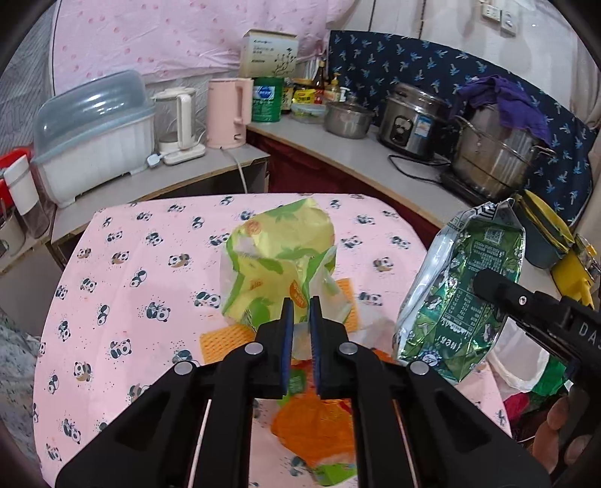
* **distance camera to the orange wrapper at (319, 424):** 15 centimeters
* **estimated depth of the pink panda tablecloth at (124, 300):** 25 centimeters
* **greater camera distance (the rice cooker at (411, 113), the spot at pixel (326, 108)):** the spot at pixel (326, 108)
* **more remote of the spot at pixel (408, 337) and the pink kettle at (229, 113):** the pink kettle at (229, 113)
* **camera-to-spot at pixel (191, 71) distance:** 61 centimeters
* **depth of the spot at pixel (144, 246):** 32 centimeters
* **depth difference (the spot at pixel (414, 185) farther than the spot at pixel (360, 266)):** 20 centimeters
